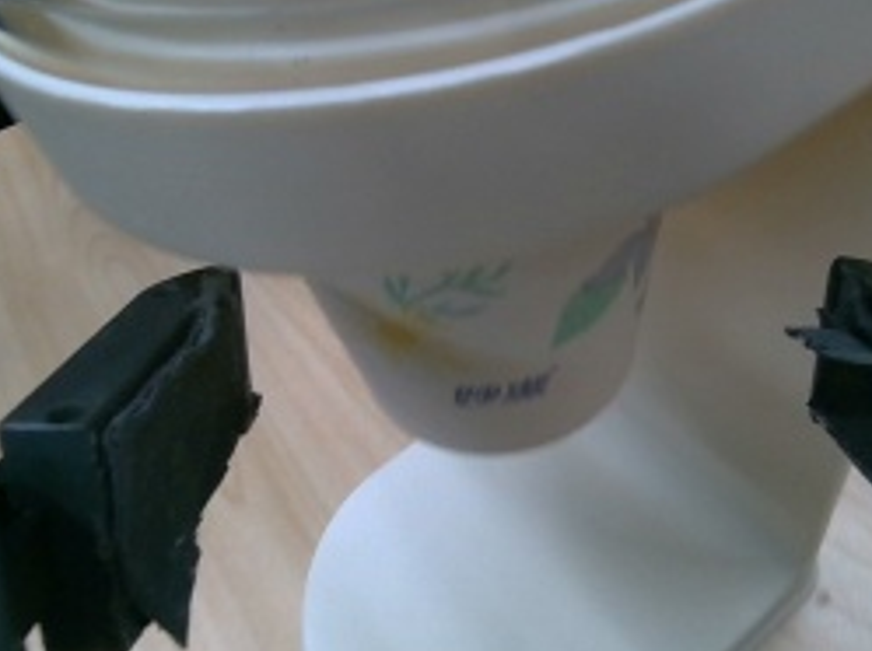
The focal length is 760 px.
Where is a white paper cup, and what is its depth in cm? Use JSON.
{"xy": [488, 344], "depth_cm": 10.4}
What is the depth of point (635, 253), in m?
0.107
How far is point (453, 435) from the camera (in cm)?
12.3
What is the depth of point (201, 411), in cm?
8.0
